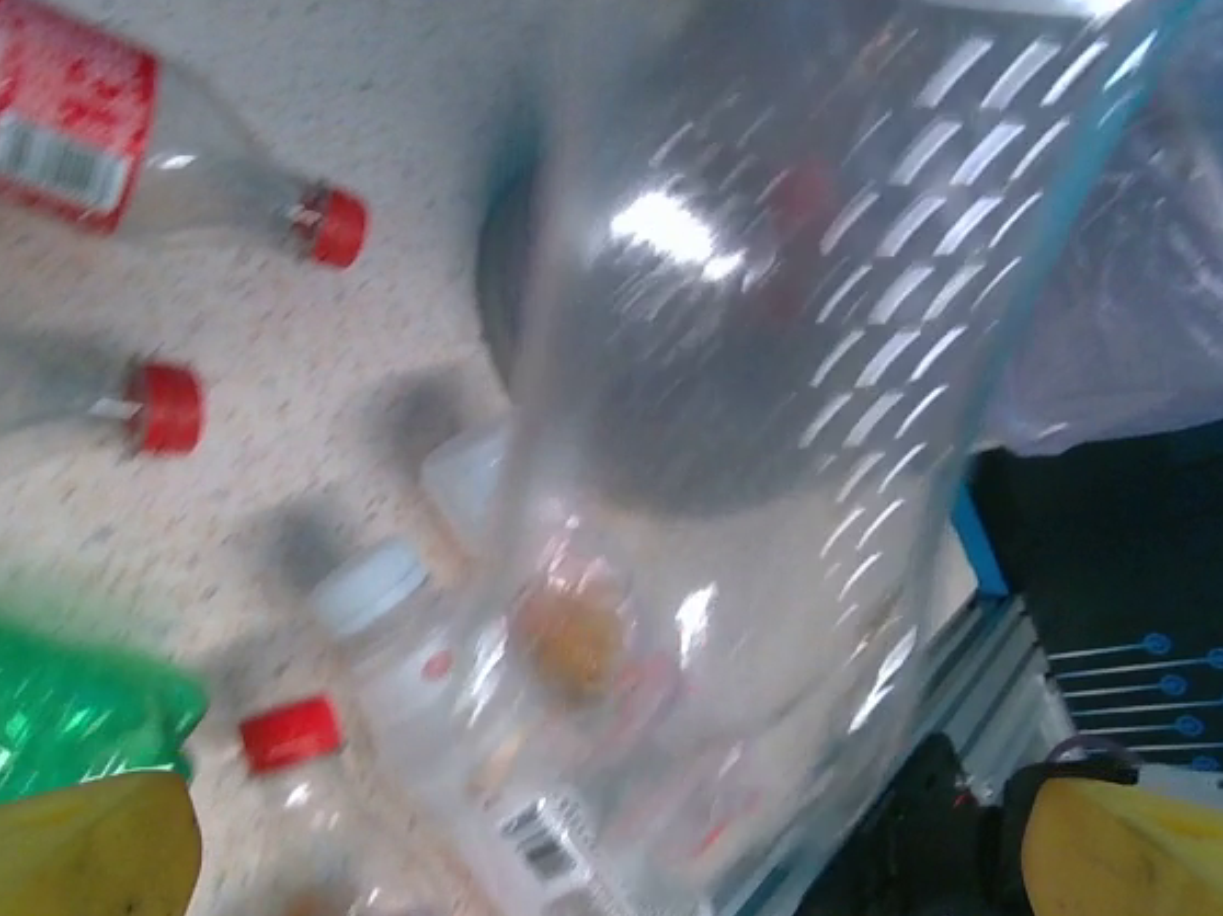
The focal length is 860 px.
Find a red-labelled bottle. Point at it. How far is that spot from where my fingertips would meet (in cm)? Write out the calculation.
Where the fingertips would meet: pixel (607, 822), depth ≈ 9.3 cm
Red-labelled bottle: pixel (29, 106), depth ≈ 24.0 cm
Ahead = object depth − fingertip depth = 24.0 − 9.3 = 14.7 cm
Right of the fingertips ≈ -16.3 cm
Down from the fingertips ≈ -14.9 cm
Total distance = √(ahead² + right² + down²) = √(14.7² + (-16.3)² + (-14.9)²) = 26.5 cm
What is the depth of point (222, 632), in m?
0.294
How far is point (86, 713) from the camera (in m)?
0.216
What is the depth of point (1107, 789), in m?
0.084
